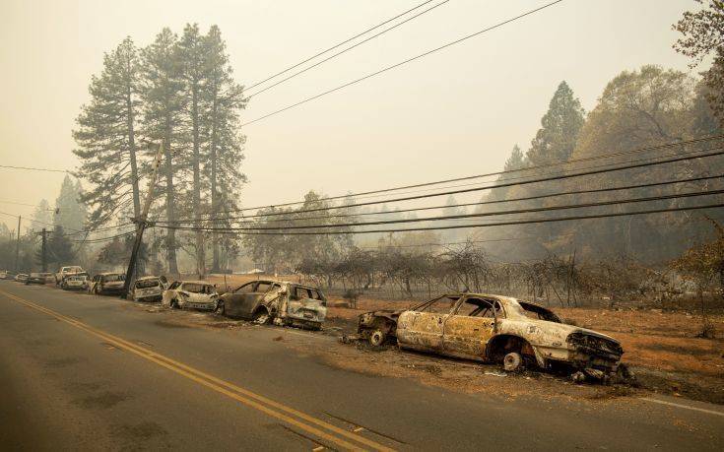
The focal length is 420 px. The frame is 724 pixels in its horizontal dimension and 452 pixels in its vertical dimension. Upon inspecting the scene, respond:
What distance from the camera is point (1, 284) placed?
41500 millimetres

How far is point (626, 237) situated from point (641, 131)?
38.8 ft

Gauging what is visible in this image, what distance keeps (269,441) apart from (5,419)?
3556 mm

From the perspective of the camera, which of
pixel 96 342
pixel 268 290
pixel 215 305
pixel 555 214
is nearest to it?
pixel 96 342

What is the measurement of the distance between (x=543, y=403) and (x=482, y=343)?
7.43ft

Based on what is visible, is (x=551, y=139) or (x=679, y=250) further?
(x=551, y=139)

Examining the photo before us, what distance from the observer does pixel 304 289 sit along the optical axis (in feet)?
45.4

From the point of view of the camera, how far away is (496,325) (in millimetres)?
8031

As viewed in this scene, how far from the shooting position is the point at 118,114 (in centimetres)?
5250

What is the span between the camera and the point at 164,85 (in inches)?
2031

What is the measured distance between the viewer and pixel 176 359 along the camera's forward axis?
8297mm

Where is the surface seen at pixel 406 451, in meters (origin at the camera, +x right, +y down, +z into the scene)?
(0.45, 2.28, 4.20)

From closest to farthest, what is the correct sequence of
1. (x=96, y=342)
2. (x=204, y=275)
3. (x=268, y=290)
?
(x=96, y=342) < (x=268, y=290) < (x=204, y=275)

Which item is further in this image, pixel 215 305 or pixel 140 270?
pixel 140 270

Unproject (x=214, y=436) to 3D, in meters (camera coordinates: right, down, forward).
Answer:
(-1.63, 2.33, 4.59)

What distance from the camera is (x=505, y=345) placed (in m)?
8.06

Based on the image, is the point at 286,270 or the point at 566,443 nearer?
the point at 566,443

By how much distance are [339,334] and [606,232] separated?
48.3 metres

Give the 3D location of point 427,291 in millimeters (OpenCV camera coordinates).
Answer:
(5061, 5137, 32344)

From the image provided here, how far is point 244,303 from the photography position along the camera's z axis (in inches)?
573

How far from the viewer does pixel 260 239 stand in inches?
2074

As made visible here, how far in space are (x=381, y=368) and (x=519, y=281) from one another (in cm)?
2604

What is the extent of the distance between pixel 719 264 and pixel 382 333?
13508 millimetres
